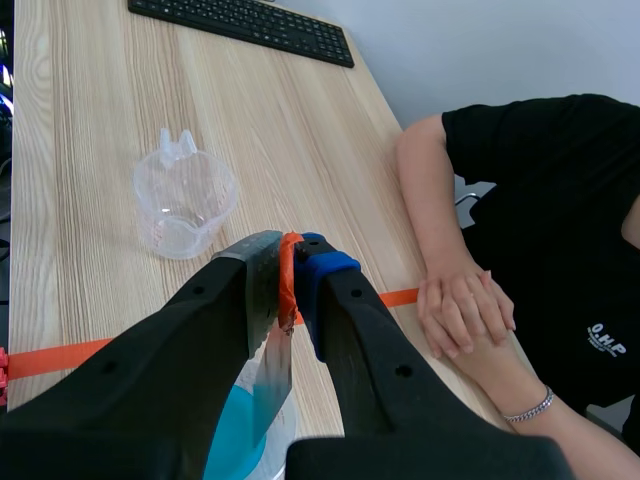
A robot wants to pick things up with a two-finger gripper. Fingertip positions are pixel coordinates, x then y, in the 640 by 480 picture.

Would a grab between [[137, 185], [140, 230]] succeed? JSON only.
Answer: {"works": false, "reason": "finger_hits_object"}

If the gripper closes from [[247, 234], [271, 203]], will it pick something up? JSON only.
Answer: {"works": false, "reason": "misses"}

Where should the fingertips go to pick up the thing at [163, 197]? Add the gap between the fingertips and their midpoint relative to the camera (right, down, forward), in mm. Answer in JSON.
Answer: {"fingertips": [[105, 182], [169, 206]], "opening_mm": 60, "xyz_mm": [-178, -41, 368]}

